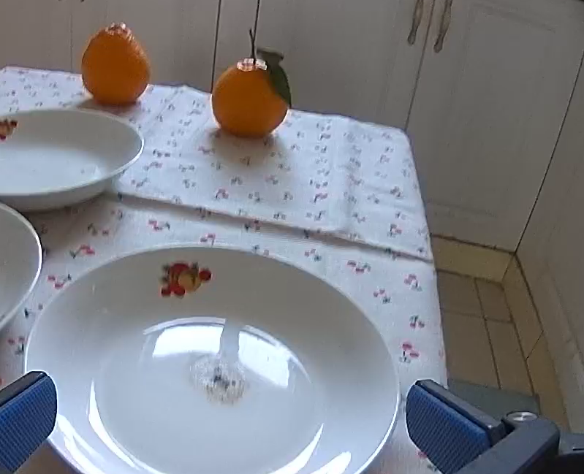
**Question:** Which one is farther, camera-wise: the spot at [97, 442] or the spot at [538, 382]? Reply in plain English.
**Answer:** Between the spot at [97, 442] and the spot at [538, 382], the more distant from the lens is the spot at [538, 382].

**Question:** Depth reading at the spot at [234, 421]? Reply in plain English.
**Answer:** The spot at [234, 421] sits 25.7 centimeters from the camera.

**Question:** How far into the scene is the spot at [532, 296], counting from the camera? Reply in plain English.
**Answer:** The spot at [532, 296] is at a depth of 124.0 centimeters.

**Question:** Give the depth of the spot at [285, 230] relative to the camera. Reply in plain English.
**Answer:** From where the picture was taken, the spot at [285, 230] is about 42.9 centimeters away.

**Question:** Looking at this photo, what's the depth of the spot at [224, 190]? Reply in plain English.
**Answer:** In this image, the depth of the spot at [224, 190] is roughly 47.3 centimeters.

